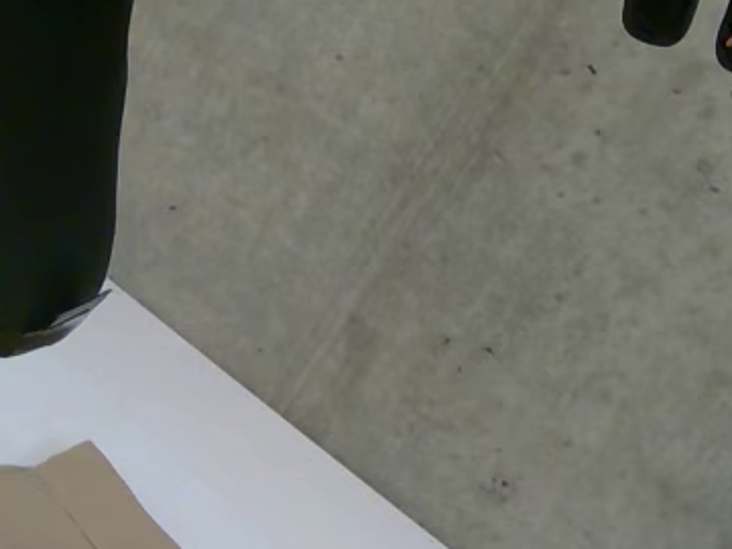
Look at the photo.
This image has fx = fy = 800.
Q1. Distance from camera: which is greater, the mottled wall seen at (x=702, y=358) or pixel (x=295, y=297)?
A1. pixel (x=295, y=297)

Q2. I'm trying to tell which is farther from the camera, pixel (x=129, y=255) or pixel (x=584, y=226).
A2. pixel (x=129, y=255)

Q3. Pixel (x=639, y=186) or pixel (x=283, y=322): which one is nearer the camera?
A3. pixel (x=639, y=186)

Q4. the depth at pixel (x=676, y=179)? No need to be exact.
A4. 26 inches

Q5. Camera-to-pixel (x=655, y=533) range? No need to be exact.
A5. 26 inches

